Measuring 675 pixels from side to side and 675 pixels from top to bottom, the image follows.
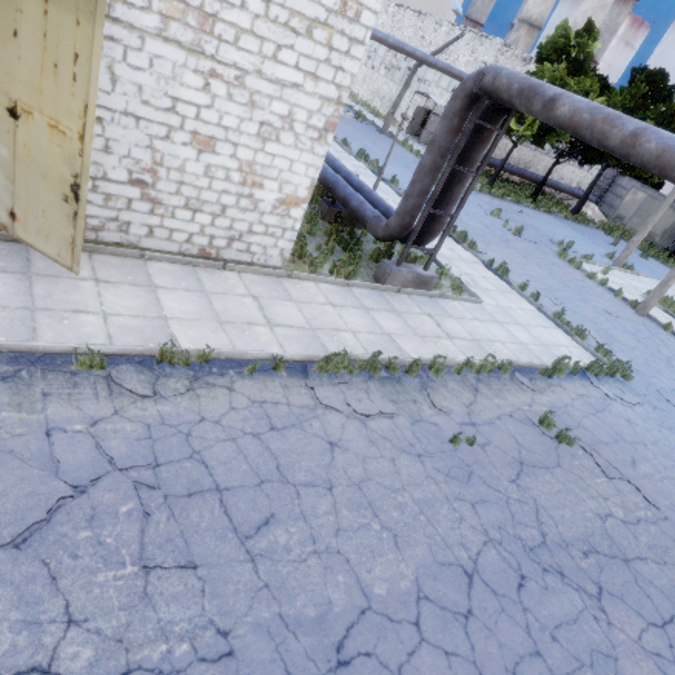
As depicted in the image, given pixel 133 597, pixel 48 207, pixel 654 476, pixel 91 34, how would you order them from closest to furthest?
pixel 133 597, pixel 91 34, pixel 48 207, pixel 654 476

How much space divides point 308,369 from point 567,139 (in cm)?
3196

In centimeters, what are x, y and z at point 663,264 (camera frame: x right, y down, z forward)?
(2438, -522, 3941)

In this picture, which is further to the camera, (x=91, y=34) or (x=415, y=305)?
(x=415, y=305)

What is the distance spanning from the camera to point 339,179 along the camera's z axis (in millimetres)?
15802

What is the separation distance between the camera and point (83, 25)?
620 cm

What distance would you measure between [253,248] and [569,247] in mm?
23039

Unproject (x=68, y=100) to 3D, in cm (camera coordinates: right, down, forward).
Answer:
(-355, -306, 664)

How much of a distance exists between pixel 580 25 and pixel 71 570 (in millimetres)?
64134

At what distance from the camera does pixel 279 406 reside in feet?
25.3

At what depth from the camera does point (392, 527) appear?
6.51m

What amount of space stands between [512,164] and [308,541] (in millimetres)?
44567

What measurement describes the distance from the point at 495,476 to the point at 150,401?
5799mm

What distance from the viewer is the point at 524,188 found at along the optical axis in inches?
1541

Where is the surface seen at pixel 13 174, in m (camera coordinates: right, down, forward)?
(-4.89, -2.40, 7.43)

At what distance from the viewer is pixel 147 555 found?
188 inches

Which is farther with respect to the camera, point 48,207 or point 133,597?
point 48,207

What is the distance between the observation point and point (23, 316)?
706 cm

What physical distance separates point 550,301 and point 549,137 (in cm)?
2065

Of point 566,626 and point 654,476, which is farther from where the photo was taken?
point 654,476

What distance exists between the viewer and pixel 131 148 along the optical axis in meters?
9.00

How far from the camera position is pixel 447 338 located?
1244 centimetres

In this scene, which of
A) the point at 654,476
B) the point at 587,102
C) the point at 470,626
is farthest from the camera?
the point at 654,476
